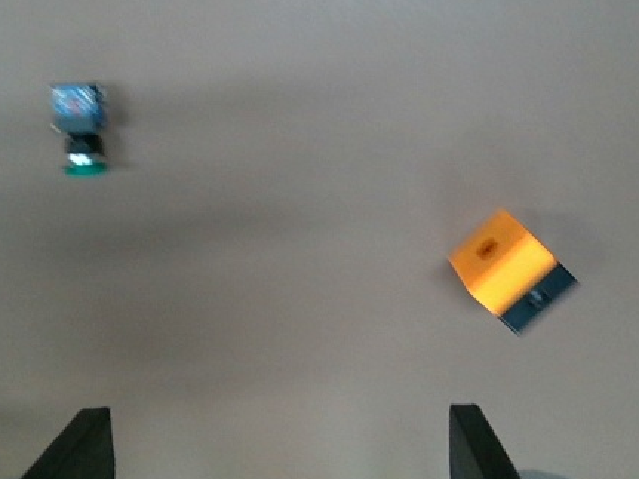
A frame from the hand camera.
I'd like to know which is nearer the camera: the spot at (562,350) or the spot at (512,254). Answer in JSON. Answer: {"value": "spot at (512,254)"}
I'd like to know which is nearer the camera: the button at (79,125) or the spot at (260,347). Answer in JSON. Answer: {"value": "button at (79,125)"}
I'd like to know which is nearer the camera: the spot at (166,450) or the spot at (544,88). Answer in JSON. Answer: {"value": "spot at (544,88)"}
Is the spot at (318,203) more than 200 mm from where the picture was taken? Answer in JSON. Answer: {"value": true}
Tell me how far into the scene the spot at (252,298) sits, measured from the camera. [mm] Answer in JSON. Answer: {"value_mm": 570}
